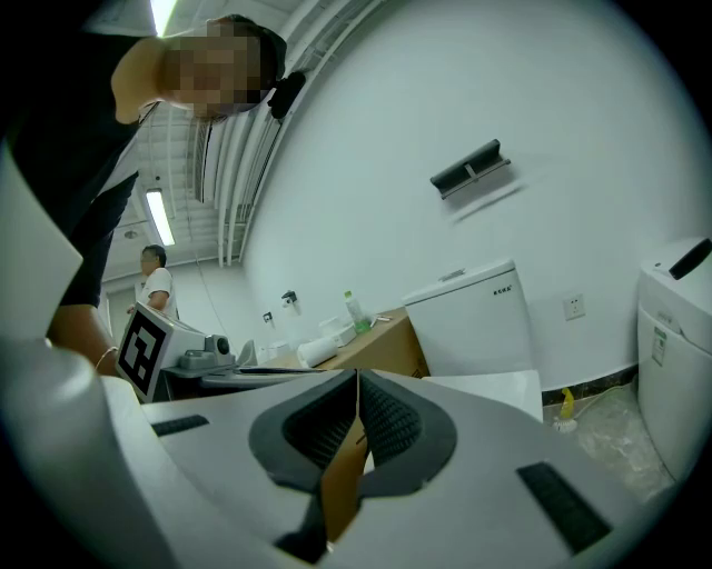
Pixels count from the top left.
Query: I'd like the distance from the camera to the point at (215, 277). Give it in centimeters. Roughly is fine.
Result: Maybe 295 centimeters.
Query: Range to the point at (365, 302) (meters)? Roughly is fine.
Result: The depth is 1.03 meters.
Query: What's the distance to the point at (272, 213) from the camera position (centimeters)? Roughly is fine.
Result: That's 177 centimeters.
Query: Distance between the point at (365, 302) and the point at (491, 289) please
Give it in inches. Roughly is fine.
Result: The distance is about 29 inches.
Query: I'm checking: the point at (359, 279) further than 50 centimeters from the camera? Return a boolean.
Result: true
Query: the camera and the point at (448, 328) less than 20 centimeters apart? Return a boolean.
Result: false
